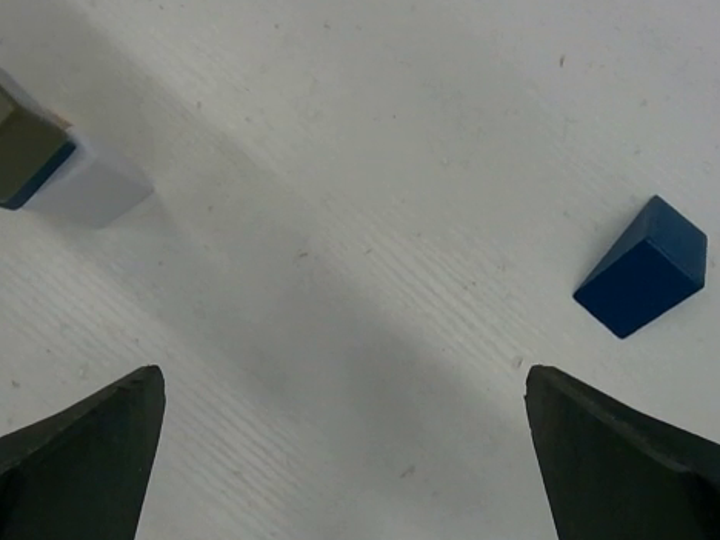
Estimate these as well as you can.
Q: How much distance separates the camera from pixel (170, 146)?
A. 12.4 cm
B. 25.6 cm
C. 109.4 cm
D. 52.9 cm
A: B.
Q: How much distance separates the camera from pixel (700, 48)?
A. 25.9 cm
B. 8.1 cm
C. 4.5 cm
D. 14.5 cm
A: A.
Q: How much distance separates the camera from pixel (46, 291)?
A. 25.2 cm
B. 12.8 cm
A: A.
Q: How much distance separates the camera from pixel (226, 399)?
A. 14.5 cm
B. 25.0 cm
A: B.
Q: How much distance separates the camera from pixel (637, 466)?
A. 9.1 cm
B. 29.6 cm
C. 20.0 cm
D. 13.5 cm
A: A.
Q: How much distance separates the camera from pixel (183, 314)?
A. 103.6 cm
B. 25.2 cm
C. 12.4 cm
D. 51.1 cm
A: B.
